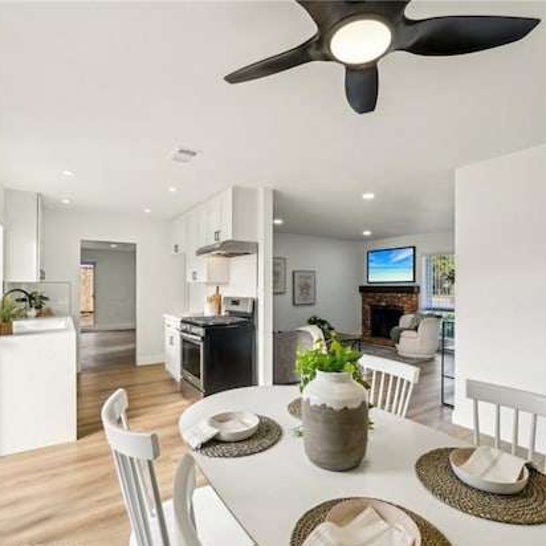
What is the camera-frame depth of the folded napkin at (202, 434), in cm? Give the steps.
Edges: (185, 444), (212, 425)
Actual size parallel to the image plane ≈ 12.2 cm
Size in pixels = √((212 - 185)² + (444 - 425)²) = 33 px
Focal length ≈ 360 px
Depth = focal length × actual size / size in pixels = 360 × 12.2 / 33 = 133.1 cm
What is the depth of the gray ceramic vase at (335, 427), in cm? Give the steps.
Edges: (335, 372), (335, 471)
Actual size parallel to the image plane ≈ 31.1 cm
Size in pixels = 471 - 372 = 99 px
Depth = focal length × actual size / size in pixels = 360 × 31.1 / 99 = 113.1 cm
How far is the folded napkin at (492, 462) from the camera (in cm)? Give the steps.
Edges: (466, 459), (519, 477)
Actual size parallel to the image plane ≈ 17.9 cm
Size in pixels = √((519 - 466)² + (477 - 459)²) = 56 px
Depth = focal length × actual size / size in pixels = 360 × 17.9 / 56 = 115.1 cm
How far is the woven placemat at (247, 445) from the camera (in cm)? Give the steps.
Edges: (205, 456), (274, 420)
Actual size parallel to the image plane ≈ 28.6 cm
Size in pixels = √((274 - 205)² + (456 - 420)²) = 78 px
Depth = focal length × actual size / size in pixels = 360 × 28.6 / 78 = 132.0 cm
